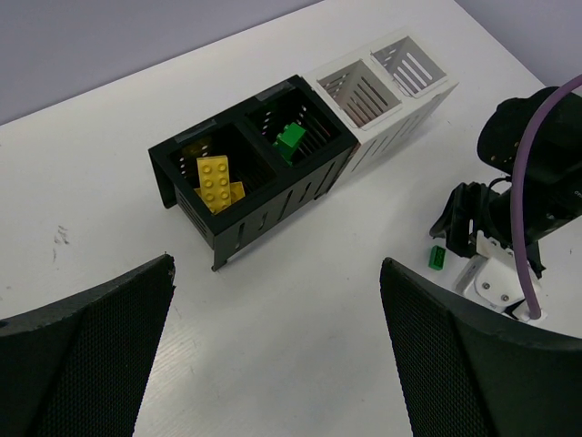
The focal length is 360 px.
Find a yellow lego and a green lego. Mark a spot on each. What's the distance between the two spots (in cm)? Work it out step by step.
Yellow lego: at (213, 168), depth: about 37.5 cm
Green lego: at (437, 254), depth: about 49.3 cm
Offset in the image plane: about 30.4 cm
Depth offset = 49.3 - 37.5 = 11.8 cm
Straight-line distance = sqrt(offset in the image plane^2 + depth offset^2) = sqrt(30.4^2 + 11.8^2) = 32.6 cm
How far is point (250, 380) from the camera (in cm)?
39.5
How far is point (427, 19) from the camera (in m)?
0.70
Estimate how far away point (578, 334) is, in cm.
50.3
